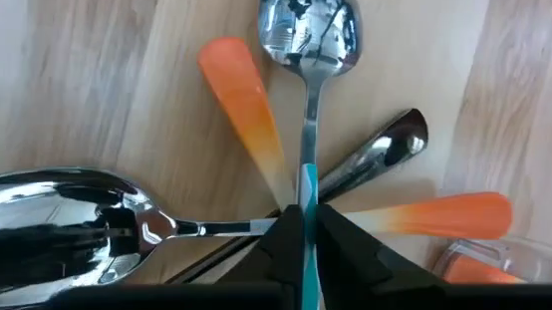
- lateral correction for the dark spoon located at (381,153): Right.
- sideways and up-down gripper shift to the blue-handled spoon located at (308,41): Left: 0.1 cm; up: 5.7 cm.
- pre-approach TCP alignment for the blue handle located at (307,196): Left: 0.2 cm; up: 1.2 cm.
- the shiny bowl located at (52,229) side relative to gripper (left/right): Left.
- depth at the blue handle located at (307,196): 9.8 cm.
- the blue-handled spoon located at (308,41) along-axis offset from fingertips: 0.8 cm.
